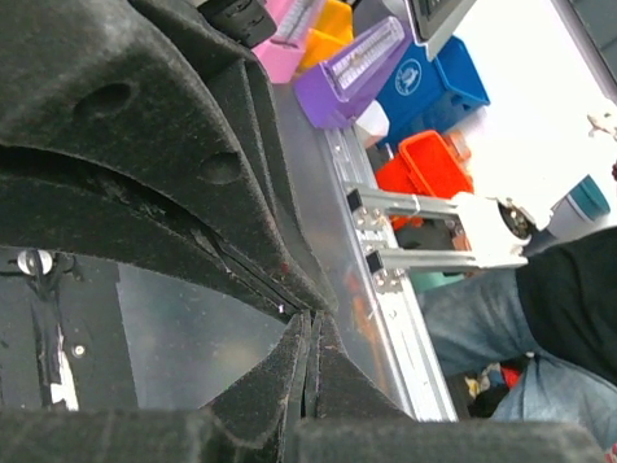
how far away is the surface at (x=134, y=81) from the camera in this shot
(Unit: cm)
6.3
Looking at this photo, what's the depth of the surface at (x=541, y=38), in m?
2.190
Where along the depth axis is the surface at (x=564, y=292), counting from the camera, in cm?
99.5
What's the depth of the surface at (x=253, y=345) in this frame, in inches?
23.8
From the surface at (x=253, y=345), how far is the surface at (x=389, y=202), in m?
0.376
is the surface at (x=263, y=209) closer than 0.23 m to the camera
yes
